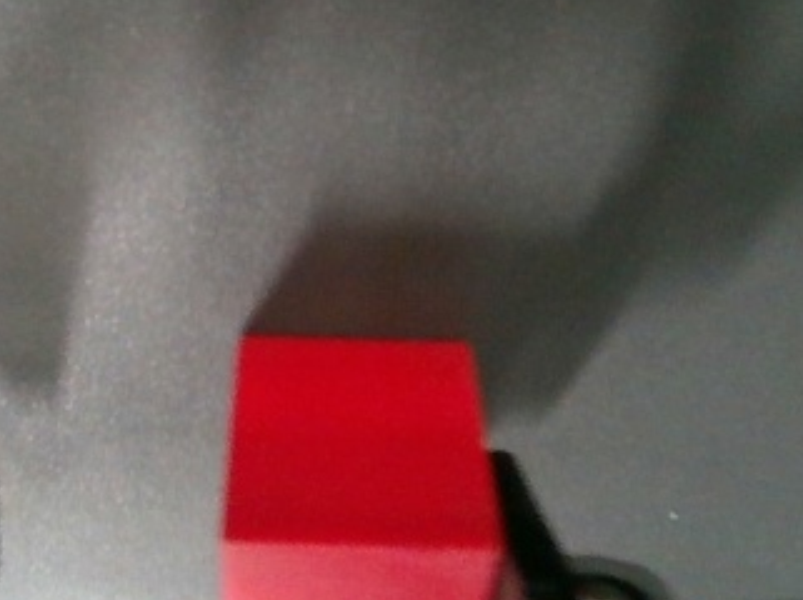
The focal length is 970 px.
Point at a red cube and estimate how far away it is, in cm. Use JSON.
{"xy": [361, 543], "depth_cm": 11.7}
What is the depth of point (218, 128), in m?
0.126
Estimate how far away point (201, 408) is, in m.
0.157
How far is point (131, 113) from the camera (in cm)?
12.5
